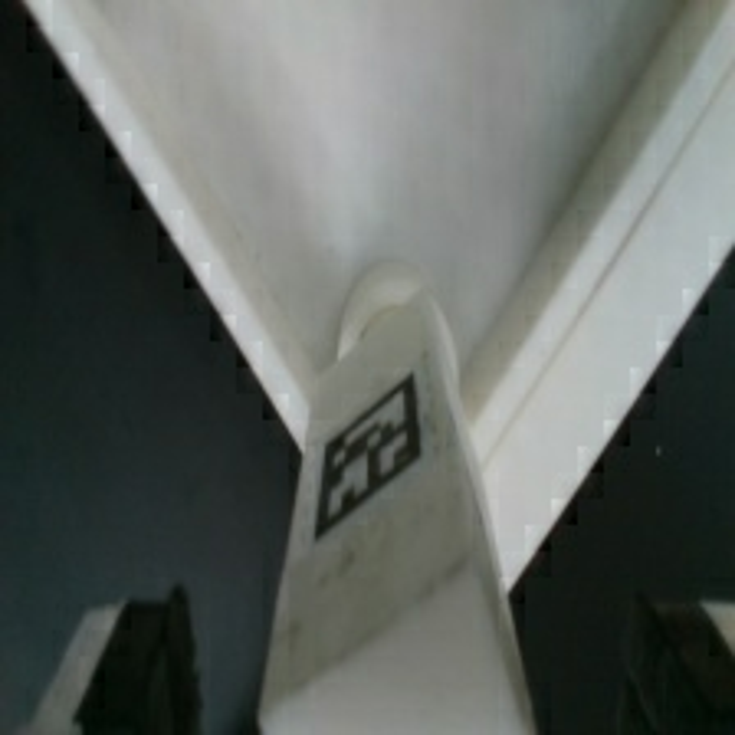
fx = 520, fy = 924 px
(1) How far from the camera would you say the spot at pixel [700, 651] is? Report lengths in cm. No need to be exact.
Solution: Roughly 7 cm from the viewpoint.
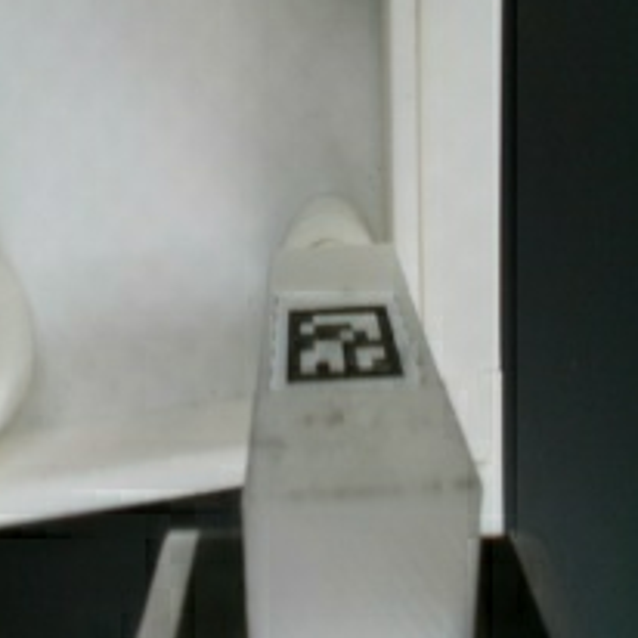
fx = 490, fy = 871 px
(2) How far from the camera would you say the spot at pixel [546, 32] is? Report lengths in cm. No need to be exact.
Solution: Roughly 15 cm from the viewpoint.
